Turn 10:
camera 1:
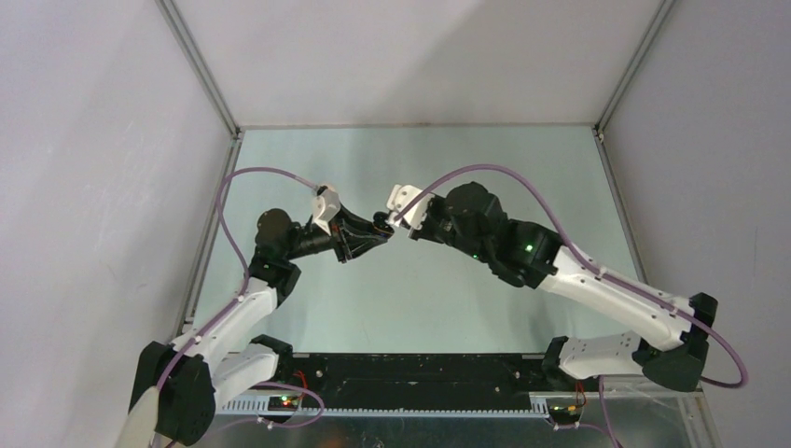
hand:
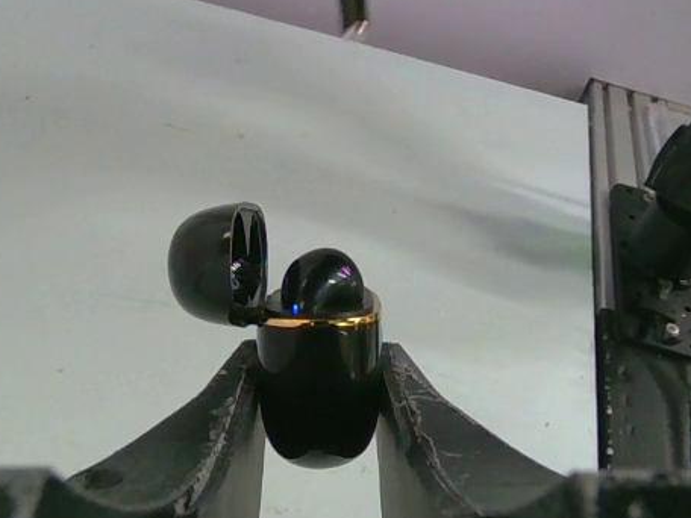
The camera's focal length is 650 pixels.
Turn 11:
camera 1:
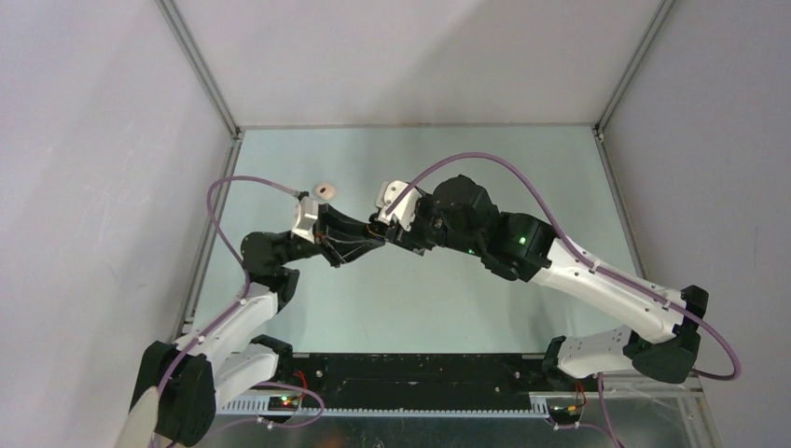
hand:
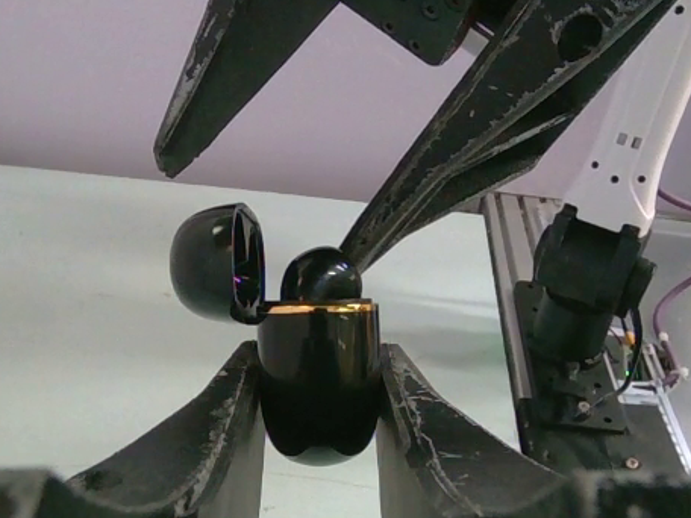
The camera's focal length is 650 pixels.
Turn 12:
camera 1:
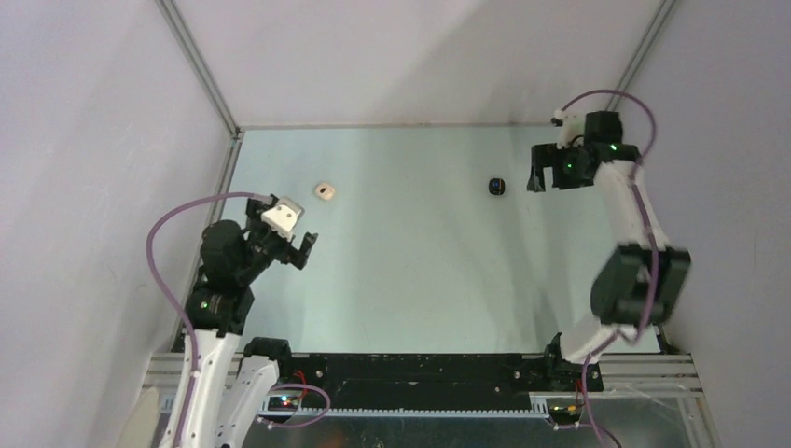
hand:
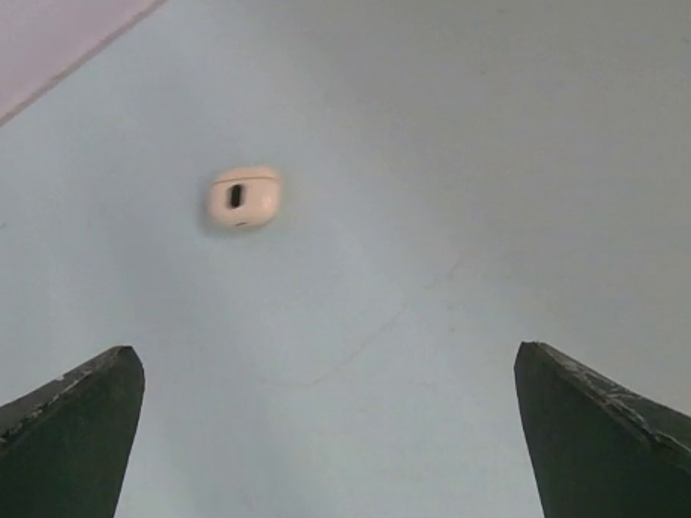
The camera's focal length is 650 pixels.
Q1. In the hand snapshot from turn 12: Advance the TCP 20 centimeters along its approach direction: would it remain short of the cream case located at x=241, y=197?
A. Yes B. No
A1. A

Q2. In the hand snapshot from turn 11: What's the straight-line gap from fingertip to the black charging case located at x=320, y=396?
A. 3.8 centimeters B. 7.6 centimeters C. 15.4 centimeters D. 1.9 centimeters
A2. A

